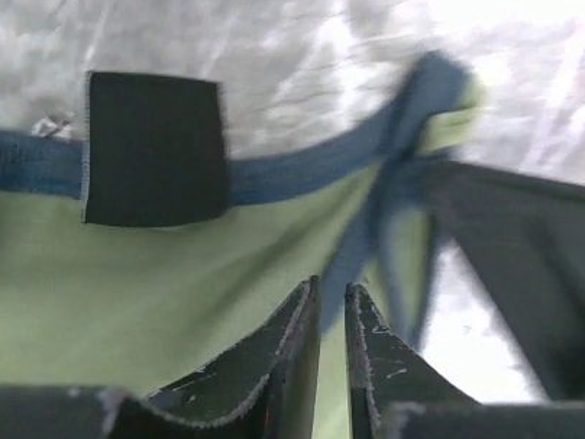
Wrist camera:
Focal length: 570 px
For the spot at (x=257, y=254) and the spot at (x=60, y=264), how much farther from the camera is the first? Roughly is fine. Around 3 cm, I think.
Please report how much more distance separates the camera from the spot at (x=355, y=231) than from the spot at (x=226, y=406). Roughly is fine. About 14 cm further away.
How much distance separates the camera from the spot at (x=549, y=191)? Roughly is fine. Roughly 15 cm from the viewpoint.
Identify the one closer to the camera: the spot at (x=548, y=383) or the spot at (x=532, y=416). The spot at (x=532, y=416) is closest.
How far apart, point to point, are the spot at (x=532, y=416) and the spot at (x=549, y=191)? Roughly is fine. About 13 cm apart.
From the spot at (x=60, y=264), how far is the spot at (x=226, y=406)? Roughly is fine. It's about 10 cm.
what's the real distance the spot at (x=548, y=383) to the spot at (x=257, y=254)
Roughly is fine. Somewhere around 10 cm.
